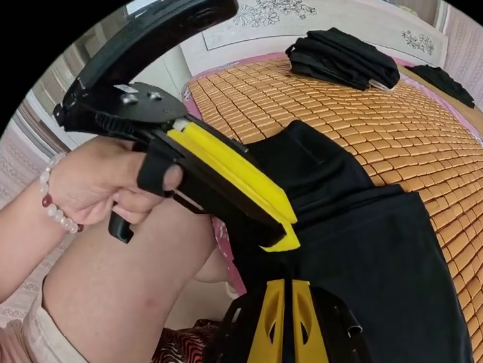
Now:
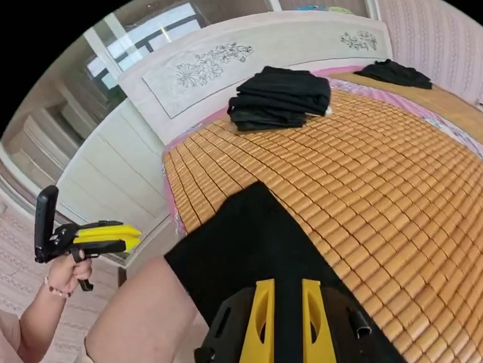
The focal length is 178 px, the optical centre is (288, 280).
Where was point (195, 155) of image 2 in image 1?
[233, 84]
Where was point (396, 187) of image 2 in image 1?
[453, 177]
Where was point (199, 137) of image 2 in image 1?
[237, 71]
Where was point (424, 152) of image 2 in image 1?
[471, 159]
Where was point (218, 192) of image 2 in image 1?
[266, 117]
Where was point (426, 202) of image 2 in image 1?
[474, 201]
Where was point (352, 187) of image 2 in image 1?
[418, 160]
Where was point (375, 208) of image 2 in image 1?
[439, 188]
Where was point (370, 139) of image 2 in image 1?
[429, 127]
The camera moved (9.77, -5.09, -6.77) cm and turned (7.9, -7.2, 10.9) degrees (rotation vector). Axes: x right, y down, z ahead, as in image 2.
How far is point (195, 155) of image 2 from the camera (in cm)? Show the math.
In image 1: (233, 84)
Lens distortion: too large to triangulate
Estimated depth ~ 44.6 cm
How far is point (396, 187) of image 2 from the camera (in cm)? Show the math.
In image 1: (453, 177)
Lens distortion: too large to triangulate
Estimated depth ~ 27.4 cm
